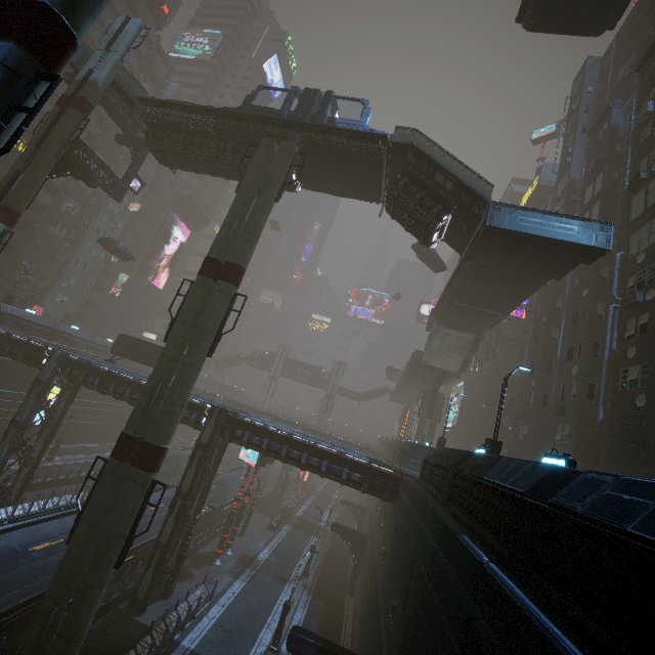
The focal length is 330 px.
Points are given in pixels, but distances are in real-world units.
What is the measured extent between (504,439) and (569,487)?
1355 inches

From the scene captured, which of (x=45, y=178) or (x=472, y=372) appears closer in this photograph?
(x=45, y=178)

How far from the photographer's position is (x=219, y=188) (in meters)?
71.9

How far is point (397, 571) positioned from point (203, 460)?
1324 cm

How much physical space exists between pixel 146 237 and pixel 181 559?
185ft

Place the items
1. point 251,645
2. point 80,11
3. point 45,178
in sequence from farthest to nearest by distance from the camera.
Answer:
point 45,178 > point 251,645 > point 80,11

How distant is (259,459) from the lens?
28062 millimetres

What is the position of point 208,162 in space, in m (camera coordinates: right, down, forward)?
(-8.67, -12.03, 23.83)

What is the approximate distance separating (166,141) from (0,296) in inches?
1368

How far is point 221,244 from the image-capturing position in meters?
16.9

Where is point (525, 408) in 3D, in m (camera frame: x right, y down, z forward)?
(17.49, 7.19, 28.92)

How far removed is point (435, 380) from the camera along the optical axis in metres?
41.4

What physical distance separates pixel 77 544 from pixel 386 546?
16.1 metres

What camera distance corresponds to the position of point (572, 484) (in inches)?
224

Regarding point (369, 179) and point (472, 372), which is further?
point (472, 372)

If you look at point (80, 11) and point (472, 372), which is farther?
point (472, 372)

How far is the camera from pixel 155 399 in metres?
14.8

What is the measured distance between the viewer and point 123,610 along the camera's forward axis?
1862cm

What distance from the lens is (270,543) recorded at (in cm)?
3400

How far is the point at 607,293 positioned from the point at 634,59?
25202 millimetres

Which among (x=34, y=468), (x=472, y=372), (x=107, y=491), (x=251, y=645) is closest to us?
(x=107, y=491)

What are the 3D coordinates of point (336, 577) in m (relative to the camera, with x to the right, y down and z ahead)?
(0.84, 24.07, 31.50)

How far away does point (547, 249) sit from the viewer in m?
17.6
